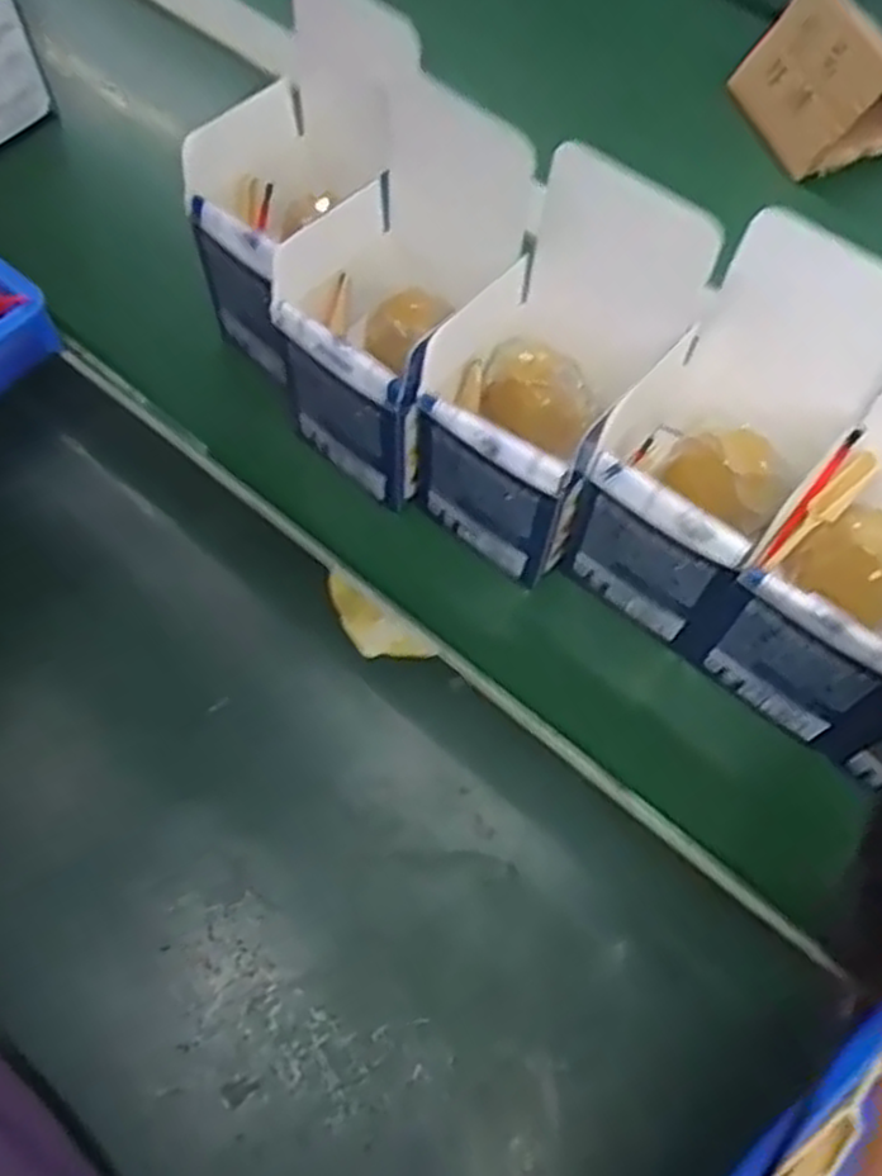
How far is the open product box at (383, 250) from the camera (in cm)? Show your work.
Edges: (470, 101), (315, 448)
Actual size ≈ 18.8 cm
Size in the image = √((470 − 315)² + (448 − 101)²) = 380 px
Focal length ≈ 920 px
Depth = focal length × actual size / size in the image = 920 × 18.8 / 380 = 45.5 cm
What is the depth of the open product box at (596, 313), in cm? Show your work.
Edges: (650, 181), (448, 529)
Actual size ≈ 18.7 cm
Size in the image = √((650 − 448)² + (529 − 181)²) = 402 px
Depth = focal length × actual size / size in the image = 920 × 18.7 / 402 = 42.8 cm
